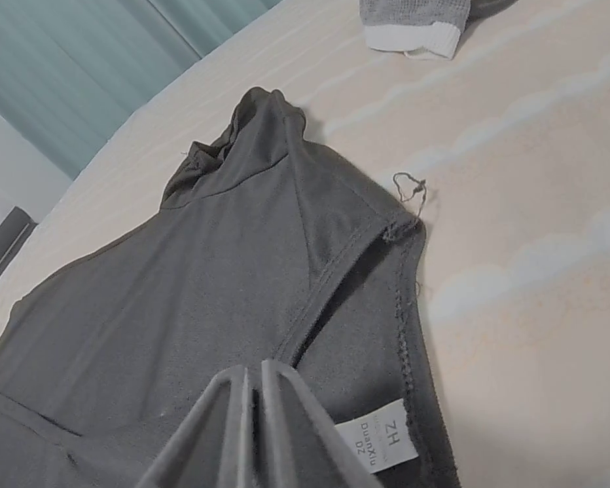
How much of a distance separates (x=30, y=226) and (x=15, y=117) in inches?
33.00

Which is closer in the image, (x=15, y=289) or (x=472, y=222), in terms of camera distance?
(x=472, y=222)

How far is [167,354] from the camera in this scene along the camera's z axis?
18.5 centimetres

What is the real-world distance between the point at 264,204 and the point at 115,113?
209.5 centimetres

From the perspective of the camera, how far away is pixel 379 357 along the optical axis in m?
0.124

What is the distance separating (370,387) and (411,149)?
124 millimetres

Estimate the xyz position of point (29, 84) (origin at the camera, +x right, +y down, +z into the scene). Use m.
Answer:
(-1.805, -1.017, 1.615)

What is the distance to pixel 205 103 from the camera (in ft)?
1.769

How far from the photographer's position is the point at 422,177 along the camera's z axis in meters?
0.165

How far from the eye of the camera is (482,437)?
0.090m

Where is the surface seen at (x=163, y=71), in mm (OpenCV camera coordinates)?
(-742, -916, 1565)

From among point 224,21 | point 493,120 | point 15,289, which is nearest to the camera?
point 493,120

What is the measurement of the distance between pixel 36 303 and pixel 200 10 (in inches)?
58.84

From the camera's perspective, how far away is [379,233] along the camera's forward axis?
0.143 m

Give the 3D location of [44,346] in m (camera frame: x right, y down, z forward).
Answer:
(-0.270, 0.120, 0.293)

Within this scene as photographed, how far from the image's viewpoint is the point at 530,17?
18.3 cm

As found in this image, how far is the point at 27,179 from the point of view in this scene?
1967 millimetres

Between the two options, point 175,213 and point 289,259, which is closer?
point 289,259

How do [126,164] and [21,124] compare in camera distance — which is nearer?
[126,164]

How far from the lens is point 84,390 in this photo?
0.208m

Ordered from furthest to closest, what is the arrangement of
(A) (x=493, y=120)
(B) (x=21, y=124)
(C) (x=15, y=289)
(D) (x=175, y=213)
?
(B) (x=21, y=124), (C) (x=15, y=289), (D) (x=175, y=213), (A) (x=493, y=120)

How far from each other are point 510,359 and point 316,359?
0.072 meters

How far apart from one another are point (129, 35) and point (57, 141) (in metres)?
1.164
